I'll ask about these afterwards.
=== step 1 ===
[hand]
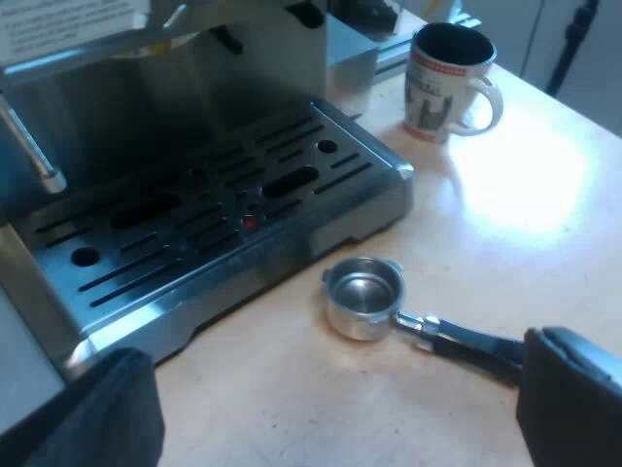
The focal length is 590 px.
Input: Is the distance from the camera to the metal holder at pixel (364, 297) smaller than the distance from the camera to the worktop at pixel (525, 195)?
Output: Yes.
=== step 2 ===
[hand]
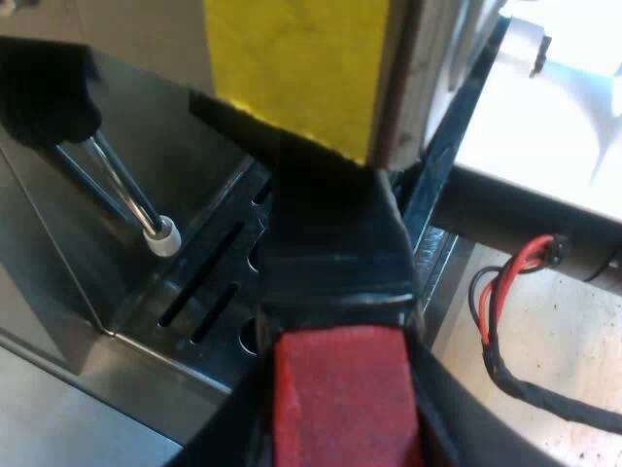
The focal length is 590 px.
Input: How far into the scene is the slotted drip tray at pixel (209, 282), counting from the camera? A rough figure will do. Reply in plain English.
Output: The distance between the camera and the slotted drip tray at pixel (209, 282) comes out to 27cm.
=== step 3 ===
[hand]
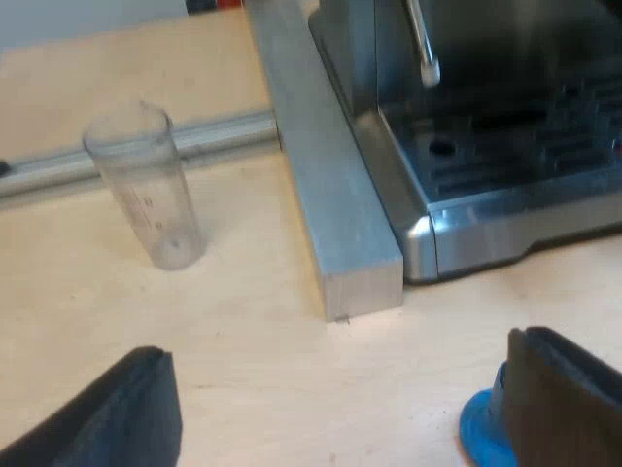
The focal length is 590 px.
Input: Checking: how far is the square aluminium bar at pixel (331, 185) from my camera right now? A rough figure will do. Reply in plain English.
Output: The distance from the camera to the square aluminium bar at pixel (331, 185) is 40cm.
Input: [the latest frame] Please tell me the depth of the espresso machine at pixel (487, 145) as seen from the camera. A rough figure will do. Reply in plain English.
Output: The distance between the camera and the espresso machine at pixel (487, 145) comes out to 40cm.
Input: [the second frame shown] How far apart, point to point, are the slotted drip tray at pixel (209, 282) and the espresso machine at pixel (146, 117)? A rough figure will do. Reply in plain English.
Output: The 3D distance between the slotted drip tray at pixel (209, 282) and the espresso machine at pixel (146, 117) comes to 8cm.
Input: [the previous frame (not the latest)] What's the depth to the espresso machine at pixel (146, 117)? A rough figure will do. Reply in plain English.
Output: The distance between the camera and the espresso machine at pixel (146, 117) comes out to 22cm.
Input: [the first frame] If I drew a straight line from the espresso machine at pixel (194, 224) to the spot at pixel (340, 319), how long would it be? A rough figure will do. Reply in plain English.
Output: The espresso machine at pixel (194, 224) and the spot at pixel (340, 319) sit about 13cm from each other.
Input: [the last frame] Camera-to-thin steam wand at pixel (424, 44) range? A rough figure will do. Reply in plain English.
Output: The distance between the camera and the thin steam wand at pixel (424, 44) comes out to 40cm.
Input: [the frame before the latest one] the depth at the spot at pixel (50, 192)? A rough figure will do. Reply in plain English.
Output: Along the camera's viewing axis, the spot at pixel (50, 192) is 19cm out.
